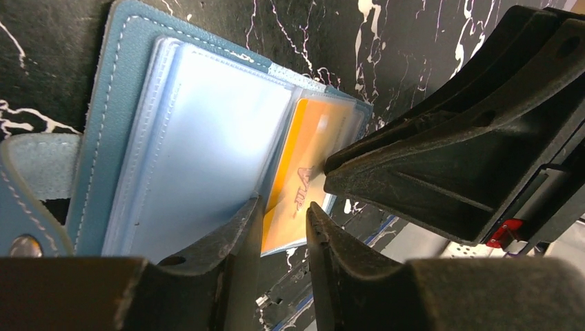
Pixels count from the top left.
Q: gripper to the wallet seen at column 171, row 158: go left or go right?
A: Should be left.
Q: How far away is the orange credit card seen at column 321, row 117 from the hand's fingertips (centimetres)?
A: approx 5 centimetres
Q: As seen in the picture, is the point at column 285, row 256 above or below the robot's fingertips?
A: The point at column 285, row 256 appears below the robot's fingertips in the picture.
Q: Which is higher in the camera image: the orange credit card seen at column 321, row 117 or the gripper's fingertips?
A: In the camera image, the orange credit card seen at column 321, row 117 appears higher than the gripper's fingertips.
